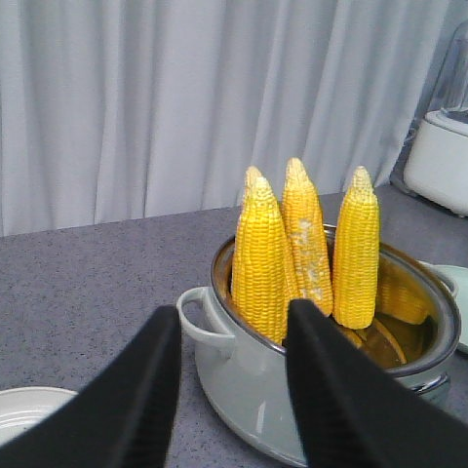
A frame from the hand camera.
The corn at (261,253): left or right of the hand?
right
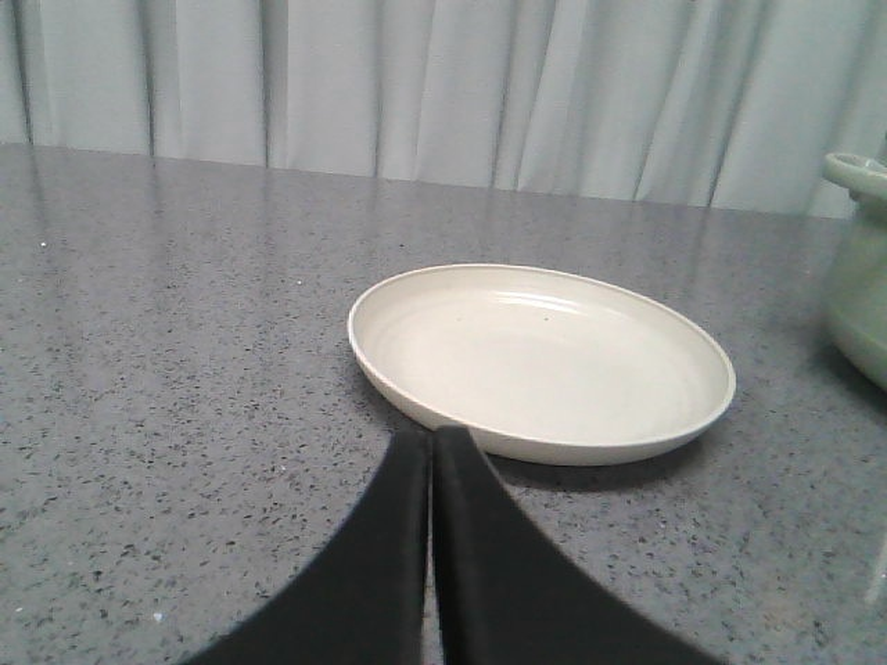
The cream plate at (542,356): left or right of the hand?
right
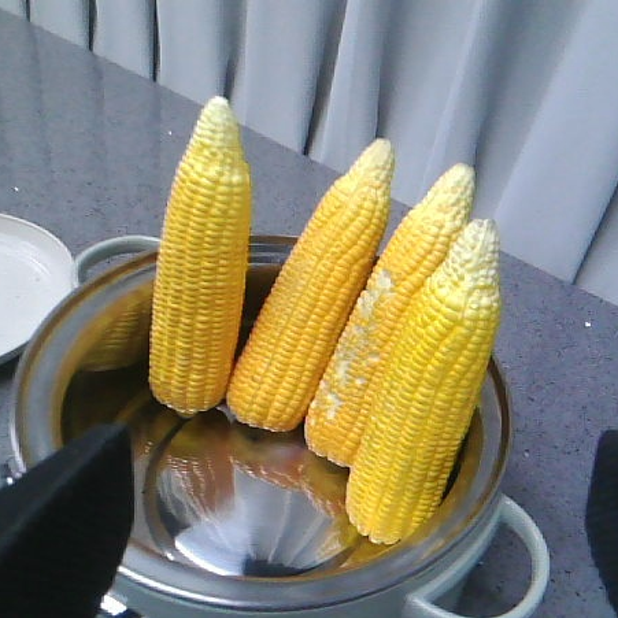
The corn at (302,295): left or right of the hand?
left
